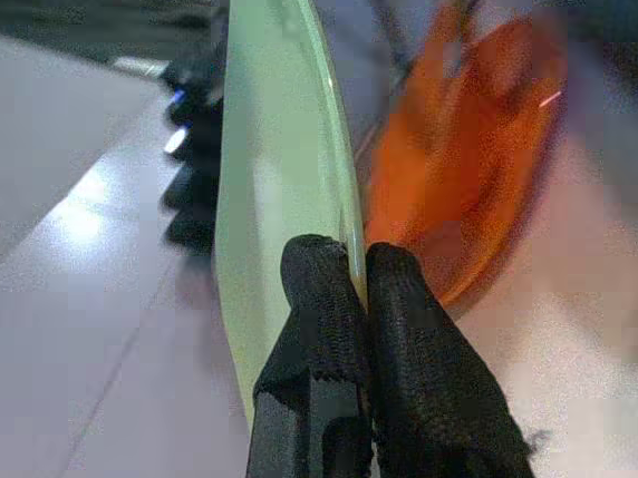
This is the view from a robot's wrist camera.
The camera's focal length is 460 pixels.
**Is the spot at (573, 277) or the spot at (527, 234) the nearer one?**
The spot at (573, 277)

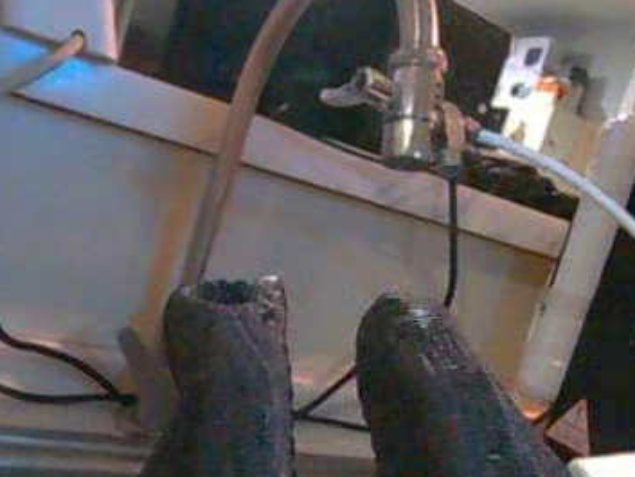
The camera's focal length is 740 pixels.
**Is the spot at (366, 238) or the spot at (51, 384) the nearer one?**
The spot at (51, 384)

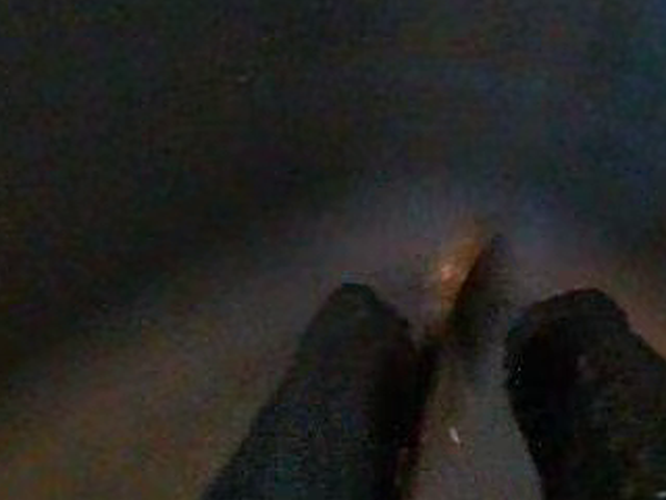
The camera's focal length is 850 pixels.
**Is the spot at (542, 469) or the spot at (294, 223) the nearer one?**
The spot at (542, 469)

